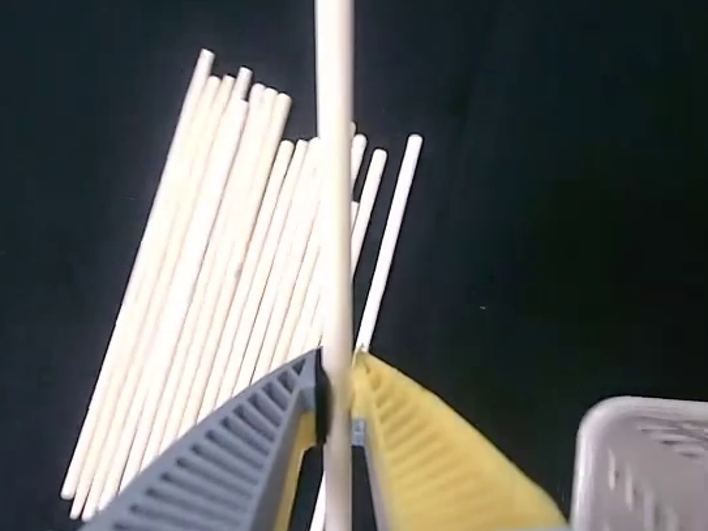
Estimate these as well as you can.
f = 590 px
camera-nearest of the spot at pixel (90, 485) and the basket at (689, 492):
the basket at (689, 492)
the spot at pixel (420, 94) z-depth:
23.4 centimeters
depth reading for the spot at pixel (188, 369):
24.0 centimeters
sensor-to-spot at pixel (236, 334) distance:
24.0 centimeters
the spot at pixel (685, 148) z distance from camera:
22.9 centimeters
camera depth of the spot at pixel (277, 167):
23.6 centimeters
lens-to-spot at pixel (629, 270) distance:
23.2 centimeters
